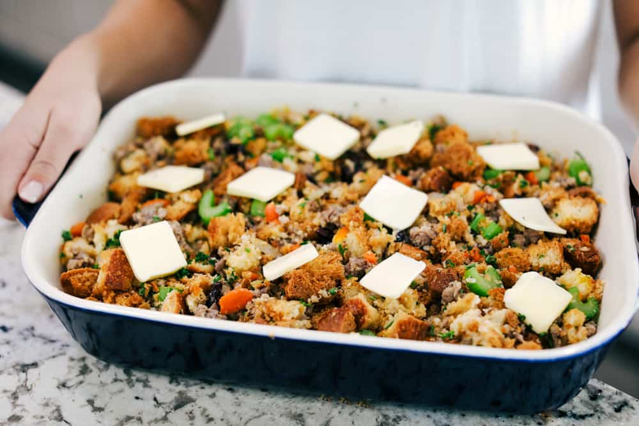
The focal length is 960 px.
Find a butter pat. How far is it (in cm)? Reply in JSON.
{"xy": [537, 300], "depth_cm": 50.5}
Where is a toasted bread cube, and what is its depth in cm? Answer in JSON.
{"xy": [576, 214], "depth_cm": 56.0}
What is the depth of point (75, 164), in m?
0.597
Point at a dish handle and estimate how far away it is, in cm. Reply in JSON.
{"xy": [33, 207], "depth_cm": 57.7}
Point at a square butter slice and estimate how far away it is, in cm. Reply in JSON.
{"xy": [393, 203], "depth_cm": 57.8}
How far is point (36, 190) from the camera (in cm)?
57.2
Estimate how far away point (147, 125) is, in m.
0.653
